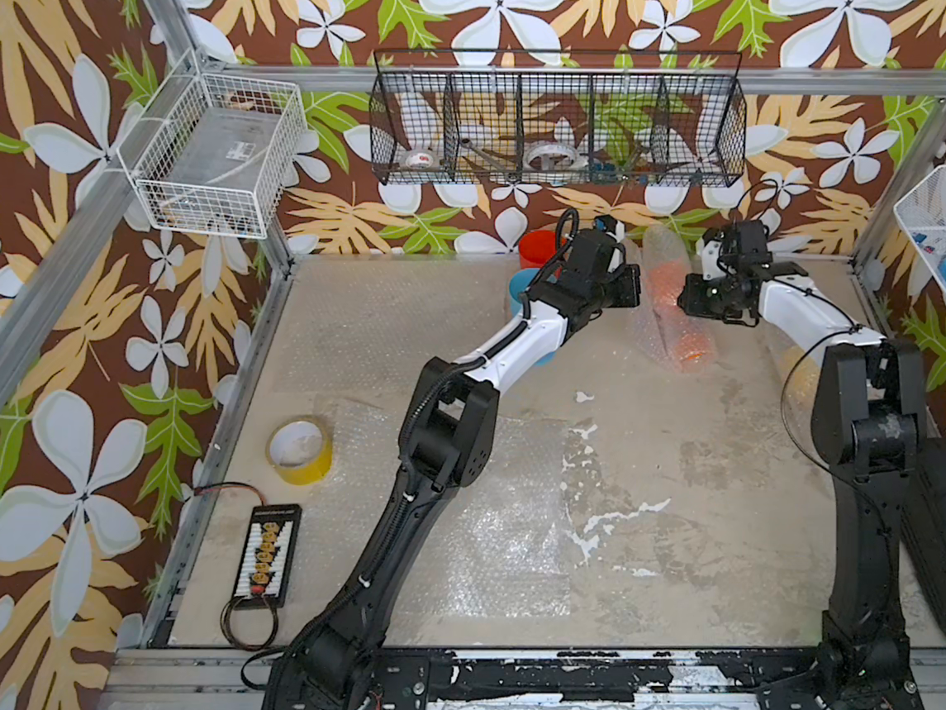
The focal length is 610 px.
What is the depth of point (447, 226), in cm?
122.0
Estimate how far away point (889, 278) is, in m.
1.19
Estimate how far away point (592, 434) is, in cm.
98.6
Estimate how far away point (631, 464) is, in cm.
94.7
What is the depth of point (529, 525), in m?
0.87
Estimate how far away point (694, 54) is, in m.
0.93
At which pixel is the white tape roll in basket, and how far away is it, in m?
(549, 148), 1.000 m
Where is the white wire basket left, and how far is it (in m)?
(216, 153), 0.875 m
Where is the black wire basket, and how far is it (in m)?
(477, 116), 1.019 m
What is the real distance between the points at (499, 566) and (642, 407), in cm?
34.6
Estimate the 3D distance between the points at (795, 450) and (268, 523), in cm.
80.9
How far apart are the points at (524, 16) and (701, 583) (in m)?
0.85
